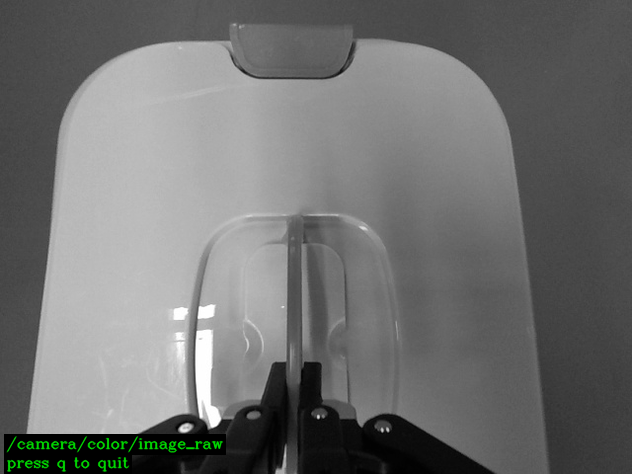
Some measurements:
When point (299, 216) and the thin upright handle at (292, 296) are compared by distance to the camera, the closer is the thin upright handle at (292, 296).
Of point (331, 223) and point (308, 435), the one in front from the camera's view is point (308, 435).
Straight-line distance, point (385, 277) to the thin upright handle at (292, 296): 5.5 cm.
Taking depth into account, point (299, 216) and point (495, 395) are 13.4 cm apart.
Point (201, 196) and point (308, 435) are 14.2 cm apart.
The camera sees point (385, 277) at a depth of 20.0 cm.
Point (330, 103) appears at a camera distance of 21.5 cm.
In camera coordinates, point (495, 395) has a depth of 19.0 cm.
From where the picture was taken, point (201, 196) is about 20.6 cm away.
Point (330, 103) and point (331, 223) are 6.8 cm apart.
